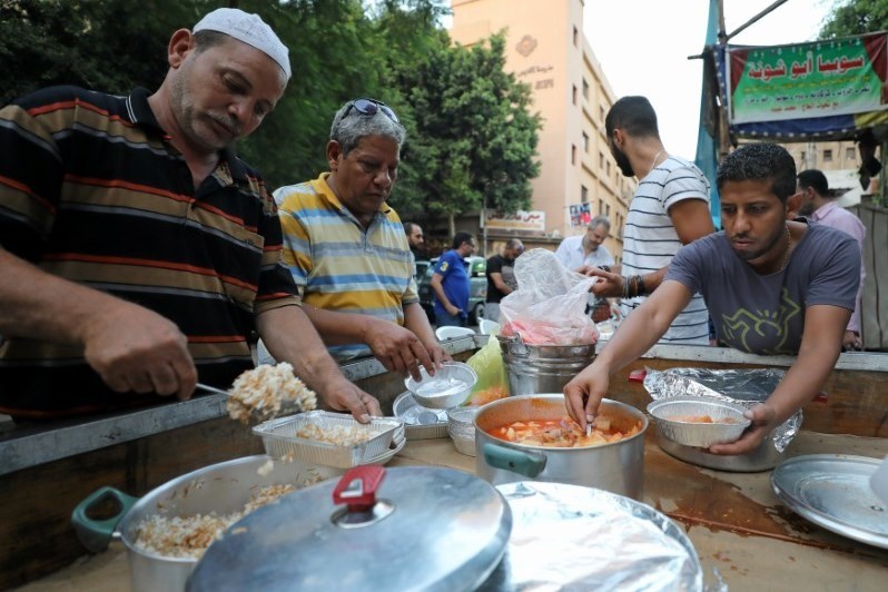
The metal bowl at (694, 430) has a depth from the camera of 108.5 cm.
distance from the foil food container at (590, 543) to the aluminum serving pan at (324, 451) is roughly 42.8 cm
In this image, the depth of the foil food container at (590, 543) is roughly 68.5 cm.
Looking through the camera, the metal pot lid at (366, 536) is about 56.6 cm away.
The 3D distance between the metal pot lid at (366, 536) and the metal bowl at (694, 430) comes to 74.9 cm.
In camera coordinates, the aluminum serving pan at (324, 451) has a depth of 91.3 cm.
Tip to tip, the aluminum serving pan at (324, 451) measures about 24.5 cm.
